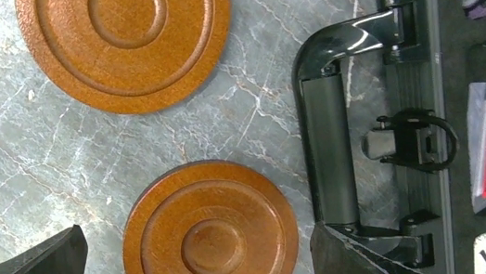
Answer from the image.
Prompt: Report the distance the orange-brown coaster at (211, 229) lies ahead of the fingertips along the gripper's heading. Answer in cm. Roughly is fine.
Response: roughly 6 centimeters

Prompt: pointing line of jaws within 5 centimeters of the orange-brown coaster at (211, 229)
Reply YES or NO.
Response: NO

